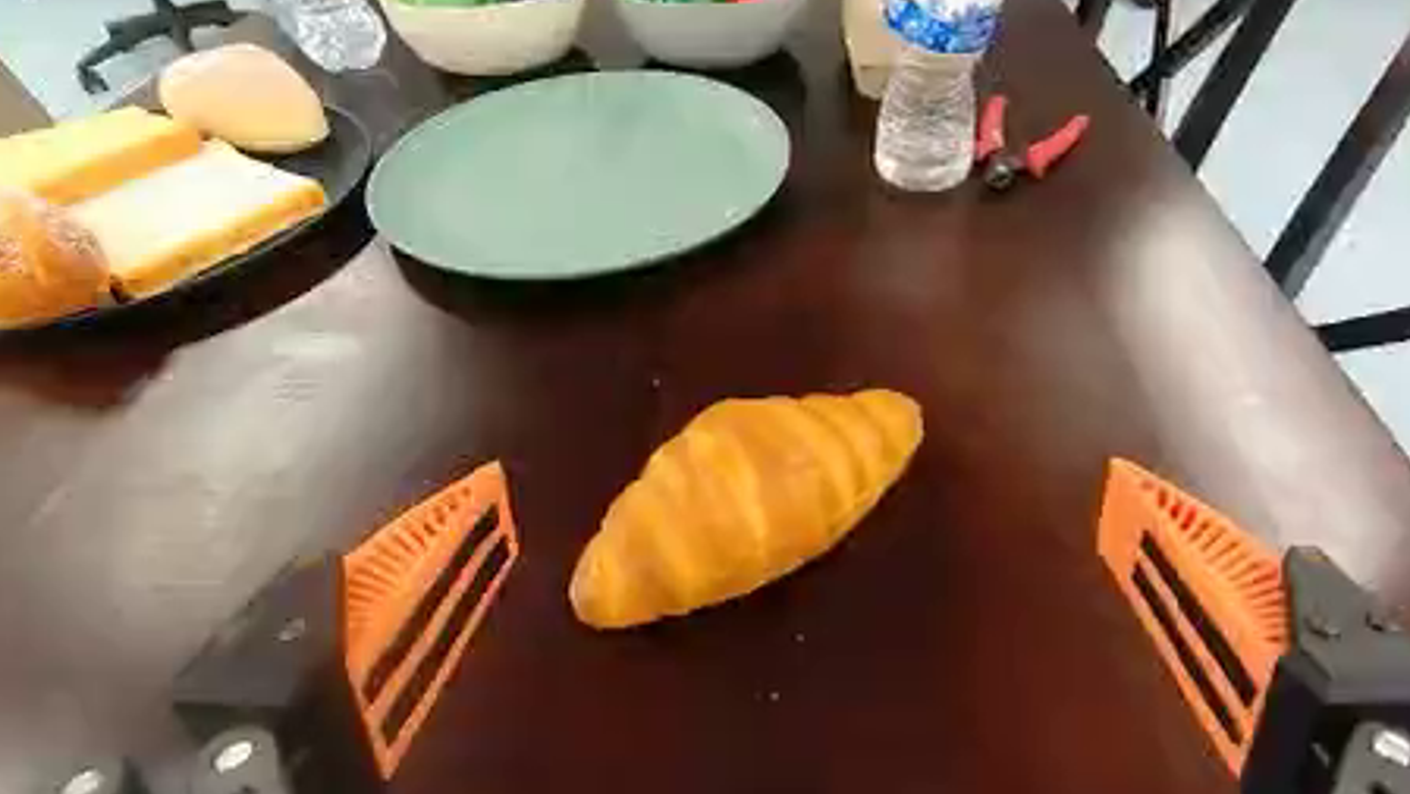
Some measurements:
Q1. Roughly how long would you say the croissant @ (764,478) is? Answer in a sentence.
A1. The span of the croissant @ (764,478) along its longest direction is 0.138 metres.

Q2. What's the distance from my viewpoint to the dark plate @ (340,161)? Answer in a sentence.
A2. The distance between the camera and the dark plate @ (340,161) comes out to 0.478 metres.

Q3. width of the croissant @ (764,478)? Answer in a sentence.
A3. Side to side, the width of the croissant @ (764,478) is about 0.061 metres.

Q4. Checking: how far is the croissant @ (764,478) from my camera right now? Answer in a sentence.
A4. The croissant @ (764,478) appears at a camera distance of 0.248 metres.

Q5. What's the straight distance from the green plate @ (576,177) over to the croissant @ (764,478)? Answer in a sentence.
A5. The 3D distance between the green plate @ (576,177) and the croissant @ (764,478) comes to 0.294 metres.

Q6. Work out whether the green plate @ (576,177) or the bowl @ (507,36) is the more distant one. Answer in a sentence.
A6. Comparing the bowl @ (507,36) and the green plate @ (576,177), the more distant object is the bowl.

